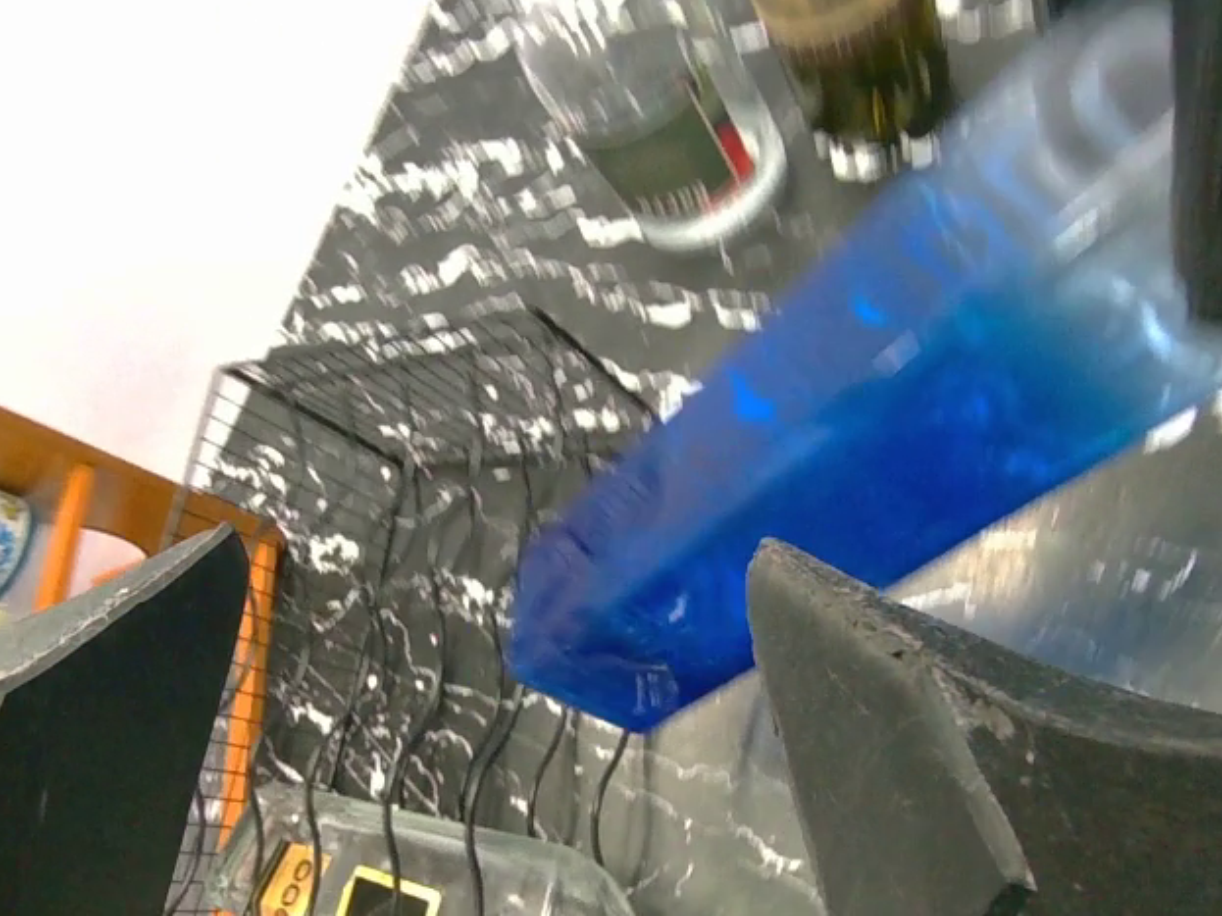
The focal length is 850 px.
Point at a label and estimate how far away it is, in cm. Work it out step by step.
Pixel: (681, 161)
Edges: (617, 190), (730, 123)
Apparent size = sqrt((730 - 617)^2 + (190 - 123)^2) = 131 px
True size: about 6.6 cm
Depth = focal length * true size / apparent size = 850 * 6.6 / 131 = 42.8 cm
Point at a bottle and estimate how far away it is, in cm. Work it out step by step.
Pixel: (636, 73)
Edges: (577, 144), (735, 49)
Apparent size = sqrt((735 - 577)^2 + (144 - 49)^2) = 184 px
True size: about 8.6 cm
Depth = focal length * true size / apparent size = 850 * 8.6 / 184 = 39.7 cm
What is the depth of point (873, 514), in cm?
20.0
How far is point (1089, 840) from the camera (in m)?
0.061
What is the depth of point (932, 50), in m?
0.407
